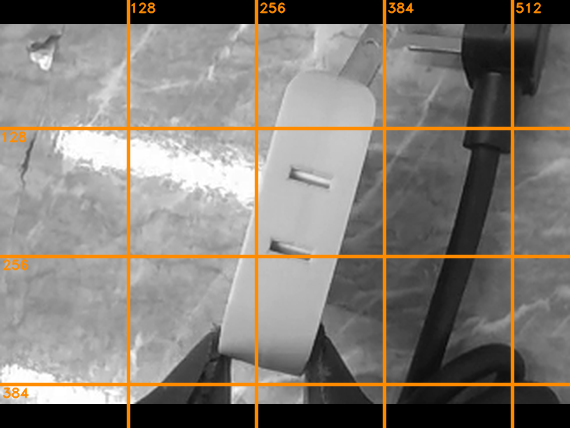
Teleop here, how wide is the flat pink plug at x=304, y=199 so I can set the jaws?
0.6 inches
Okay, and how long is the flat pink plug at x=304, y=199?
2.1 inches
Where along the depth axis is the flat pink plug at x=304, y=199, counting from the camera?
4.6 inches
